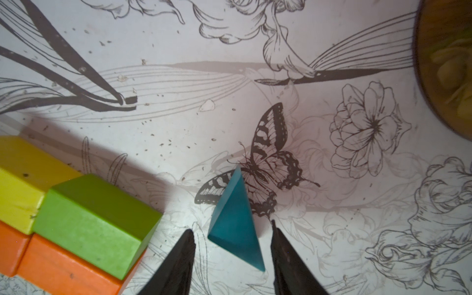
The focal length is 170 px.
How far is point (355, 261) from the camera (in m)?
0.130
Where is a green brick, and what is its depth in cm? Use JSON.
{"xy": [91, 218], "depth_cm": 9.7}
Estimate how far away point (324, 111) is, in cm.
11.9
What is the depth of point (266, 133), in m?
0.121
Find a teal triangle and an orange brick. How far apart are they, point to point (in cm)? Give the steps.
Teal triangle: pixel (231, 232), depth ≈ 9.4 cm
Orange brick: pixel (51, 267), depth ≈ 10.0 cm
Gap in the image plane ≈ 11.1 cm
Depth gap = 10.0 − 9.4 = 0.6 cm
Distance = √(gap in the image plane² + depth gap²) = √(11.1² + 0.6²) = 11.1 cm
